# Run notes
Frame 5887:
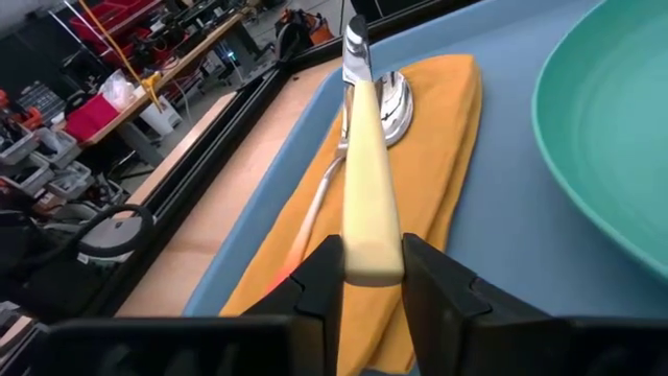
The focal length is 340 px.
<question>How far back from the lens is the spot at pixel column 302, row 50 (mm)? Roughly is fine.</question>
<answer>495 mm</answer>
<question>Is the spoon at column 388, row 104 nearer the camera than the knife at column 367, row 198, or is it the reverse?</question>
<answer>the knife</answer>
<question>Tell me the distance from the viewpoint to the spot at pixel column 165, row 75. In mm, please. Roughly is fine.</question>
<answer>1985 mm</answer>
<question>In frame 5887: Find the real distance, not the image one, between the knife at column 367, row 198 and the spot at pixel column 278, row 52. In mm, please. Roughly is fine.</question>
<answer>409 mm</answer>
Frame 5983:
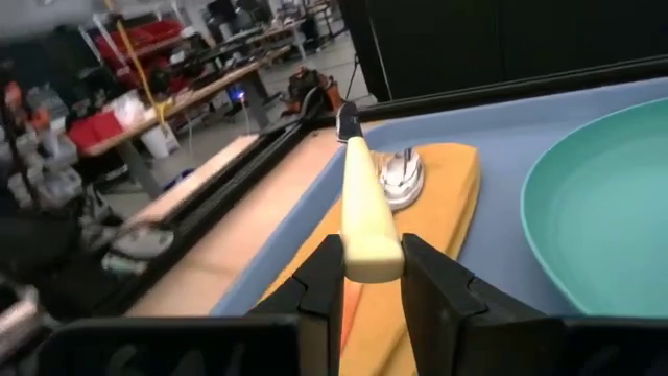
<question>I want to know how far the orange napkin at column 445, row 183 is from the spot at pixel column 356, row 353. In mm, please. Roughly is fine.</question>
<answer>148 mm</answer>
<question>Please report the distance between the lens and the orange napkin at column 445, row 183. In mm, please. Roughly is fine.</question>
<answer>270 mm</answer>
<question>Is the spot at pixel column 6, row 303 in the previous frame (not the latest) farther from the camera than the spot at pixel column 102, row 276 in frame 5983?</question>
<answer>no</answer>
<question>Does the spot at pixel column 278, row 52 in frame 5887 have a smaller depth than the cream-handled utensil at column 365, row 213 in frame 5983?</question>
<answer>no</answer>
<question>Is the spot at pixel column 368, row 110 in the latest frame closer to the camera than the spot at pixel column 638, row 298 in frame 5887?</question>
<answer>no</answer>
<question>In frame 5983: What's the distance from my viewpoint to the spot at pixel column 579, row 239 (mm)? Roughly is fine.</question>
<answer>207 mm</answer>
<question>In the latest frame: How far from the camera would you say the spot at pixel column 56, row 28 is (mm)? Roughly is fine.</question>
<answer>3702 mm</answer>
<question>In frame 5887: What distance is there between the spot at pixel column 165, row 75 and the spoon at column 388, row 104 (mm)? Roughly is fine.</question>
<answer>2134 mm</answer>
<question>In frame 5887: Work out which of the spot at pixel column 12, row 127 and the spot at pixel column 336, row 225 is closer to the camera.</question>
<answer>the spot at pixel column 336, row 225</answer>
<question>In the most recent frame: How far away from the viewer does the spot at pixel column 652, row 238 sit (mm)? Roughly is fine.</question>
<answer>193 mm</answer>
